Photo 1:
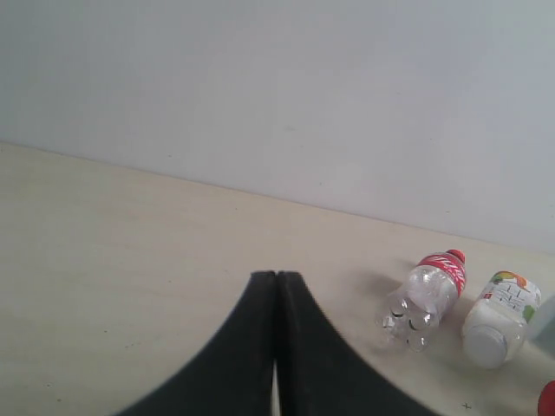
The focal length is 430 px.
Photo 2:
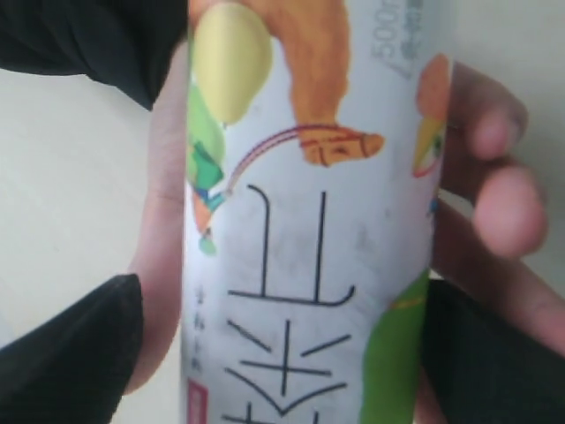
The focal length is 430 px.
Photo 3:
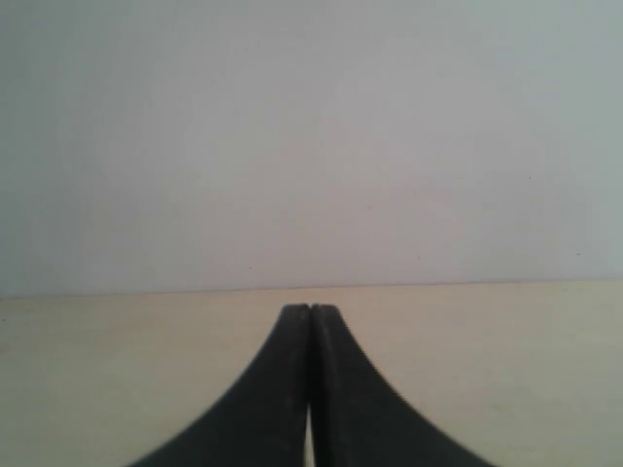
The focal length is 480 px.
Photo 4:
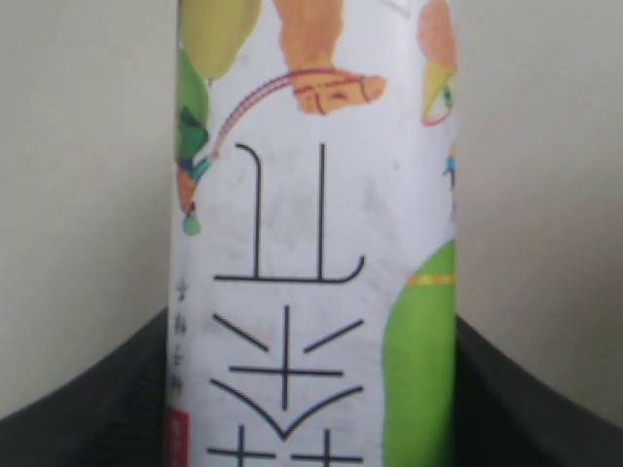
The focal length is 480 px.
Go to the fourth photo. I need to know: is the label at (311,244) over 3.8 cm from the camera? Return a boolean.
true

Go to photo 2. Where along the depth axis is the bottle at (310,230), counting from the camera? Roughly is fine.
8 cm

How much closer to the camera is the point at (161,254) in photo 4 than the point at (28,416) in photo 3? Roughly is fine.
27 cm

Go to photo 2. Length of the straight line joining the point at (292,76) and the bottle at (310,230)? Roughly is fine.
3 cm

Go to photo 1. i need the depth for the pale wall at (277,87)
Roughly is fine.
64 cm

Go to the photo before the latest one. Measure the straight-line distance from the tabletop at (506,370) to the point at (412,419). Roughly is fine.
51 cm

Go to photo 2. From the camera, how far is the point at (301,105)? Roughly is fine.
8 cm

